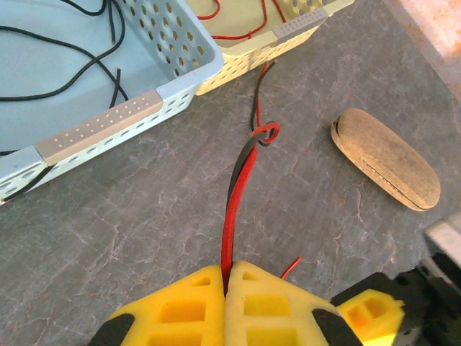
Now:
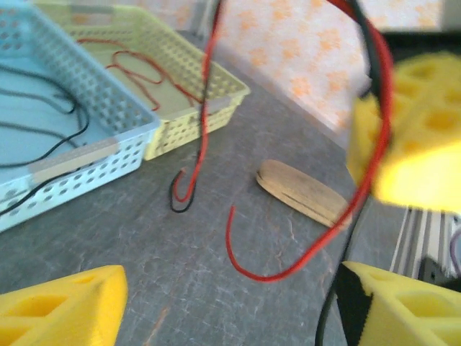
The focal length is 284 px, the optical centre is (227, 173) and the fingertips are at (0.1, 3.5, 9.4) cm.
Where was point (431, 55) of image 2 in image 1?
out of view
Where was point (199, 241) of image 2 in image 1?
[251, 215]
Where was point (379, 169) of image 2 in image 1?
out of view
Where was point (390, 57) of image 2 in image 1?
out of view
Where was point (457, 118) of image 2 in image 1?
out of view
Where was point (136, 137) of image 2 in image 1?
[184, 91]
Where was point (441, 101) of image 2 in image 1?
out of view
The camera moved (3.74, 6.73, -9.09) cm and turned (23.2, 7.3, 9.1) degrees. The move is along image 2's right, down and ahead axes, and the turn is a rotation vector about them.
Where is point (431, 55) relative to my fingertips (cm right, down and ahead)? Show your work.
Same point in image 1: out of view, so can't triangulate
Estimated depth ≈ 12.5 cm
Right of the camera = (x - centre x) × depth / focal length = (431 - 227) × 12.5 / 284 = 9.0 cm
Down from the camera = (y - centre y) × depth / focal length = (55 - 173) × 12.5 / 284 = -5.2 cm
From the fingertips = (right, down, depth) - fingertips = (9.0, -5.2, 12.5) - (0.1, 3.5, 9.4) = (8.9, -8.7, 3.1) cm
Is that point where the fingertips would close? no
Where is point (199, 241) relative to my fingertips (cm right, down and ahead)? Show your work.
Same point in image 1: (251, 215)
Lens distortion: small
With the camera's turn undone = (251, 215) rotated by (-23.2, -7.3, -9.1) degrees = (233, 345)
Parallax in y = 345 - 241 = 104 px
Pixels from centre = 345 - 173 = 172 px
Depth = (focal length × move down - pixels from centre × move ahead) / parallax = (284 × 6.73 - 172 × (-9.09)) / 104 = (1911.32 - (-1563.48)) / 104 = 3474.8 / 104 = 33.4 cm
Right of the camera = (x - centre x) × depth / focal length = (199 - 227) × 33.4 / 284 = -3.3 cm
Down from the camera = (y - centre y) × depth / focal length = (241 - 173) × 33.4 / 284 = 8.0 cm
From the fingertips = (right, down, depth) - fingertips = (-3.3, 8.0, 33.4) - (0.1, 3.5, 9.4) = (-3.4, 4.5, 24.0) cm
Is that point where the fingertips would close? no
